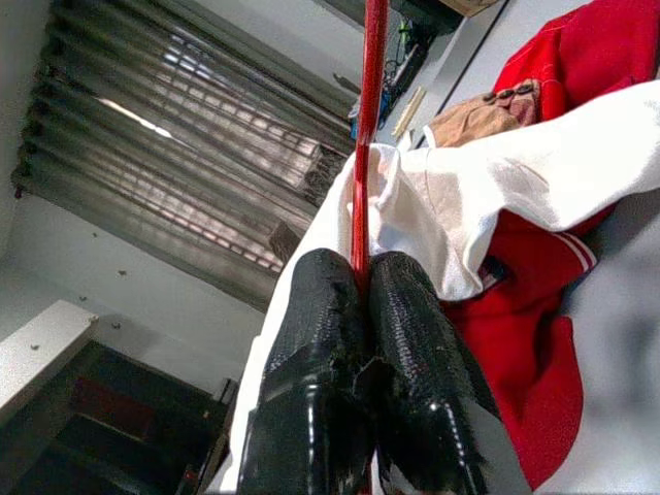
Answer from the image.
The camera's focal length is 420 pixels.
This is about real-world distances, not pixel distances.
From the spot at (524, 326) to the spot at (538, 425) it is 1.9 in.
From the viewpoint of this photo, the spot at (573, 76) is 11.6 in away.
The distance between the lens and the spot at (499, 283) is 9.0 in.
The Euclidean distance from the spot at (594, 133) to the spot at (569, 136) measures 0.4 in.
The spot at (524, 326) is at a depth of 8.7 in.
